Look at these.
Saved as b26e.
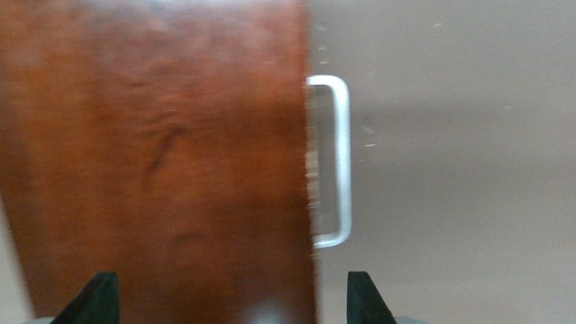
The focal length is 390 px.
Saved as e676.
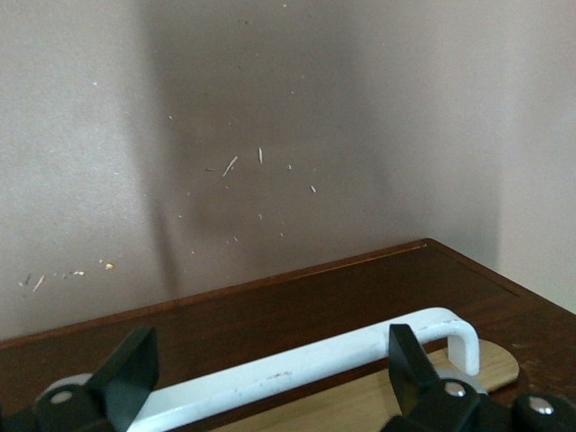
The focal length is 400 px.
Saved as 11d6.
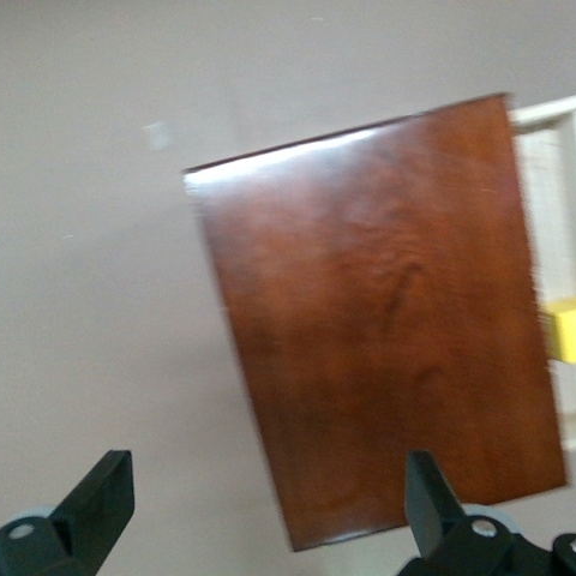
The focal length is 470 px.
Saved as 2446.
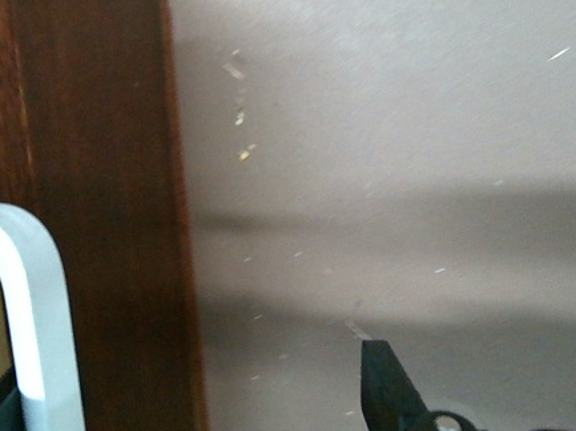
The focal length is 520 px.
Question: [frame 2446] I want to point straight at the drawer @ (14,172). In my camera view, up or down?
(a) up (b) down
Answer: a

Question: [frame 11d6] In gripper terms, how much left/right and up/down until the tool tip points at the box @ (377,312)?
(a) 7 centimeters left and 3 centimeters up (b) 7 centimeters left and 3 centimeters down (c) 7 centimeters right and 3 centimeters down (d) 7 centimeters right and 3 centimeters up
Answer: d

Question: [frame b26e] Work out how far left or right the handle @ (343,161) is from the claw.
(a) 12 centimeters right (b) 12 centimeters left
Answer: a

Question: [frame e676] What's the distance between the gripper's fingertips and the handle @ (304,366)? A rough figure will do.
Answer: 2 centimeters.

